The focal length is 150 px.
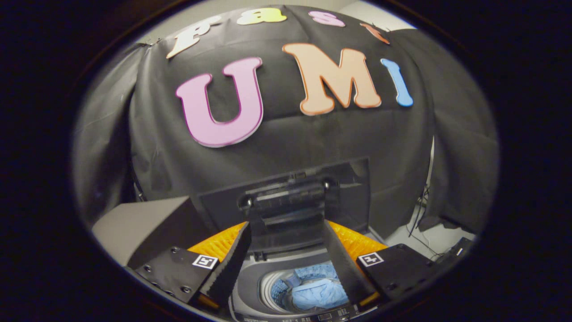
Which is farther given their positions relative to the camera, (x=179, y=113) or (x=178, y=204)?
(x=179, y=113)

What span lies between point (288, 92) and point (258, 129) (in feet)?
0.595

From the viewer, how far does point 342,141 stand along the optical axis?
0.497 m

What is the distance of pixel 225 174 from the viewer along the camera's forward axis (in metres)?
0.460

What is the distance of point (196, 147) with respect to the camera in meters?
0.427

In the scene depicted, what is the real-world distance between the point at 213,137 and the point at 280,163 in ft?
0.796

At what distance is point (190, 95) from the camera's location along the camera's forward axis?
14.63 inches

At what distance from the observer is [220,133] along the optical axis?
42.6cm

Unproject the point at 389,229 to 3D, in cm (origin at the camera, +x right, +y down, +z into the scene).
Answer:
(59.8, 42.9, 65.2)

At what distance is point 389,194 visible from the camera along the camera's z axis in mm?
590

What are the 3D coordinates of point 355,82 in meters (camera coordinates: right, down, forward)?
(0.267, -0.390, 0.452)

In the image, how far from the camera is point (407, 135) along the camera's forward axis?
21.00 inches

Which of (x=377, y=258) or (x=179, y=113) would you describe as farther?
(x=179, y=113)

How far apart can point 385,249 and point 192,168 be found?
0.554m

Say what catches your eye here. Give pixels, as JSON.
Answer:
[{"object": "pale floor", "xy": [440, 235]}, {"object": "top-loading washing machine", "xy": [250, 286]}]

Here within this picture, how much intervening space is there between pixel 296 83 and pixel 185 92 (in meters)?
0.412

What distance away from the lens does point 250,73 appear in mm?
393

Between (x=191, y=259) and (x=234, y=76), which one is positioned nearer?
(x=191, y=259)
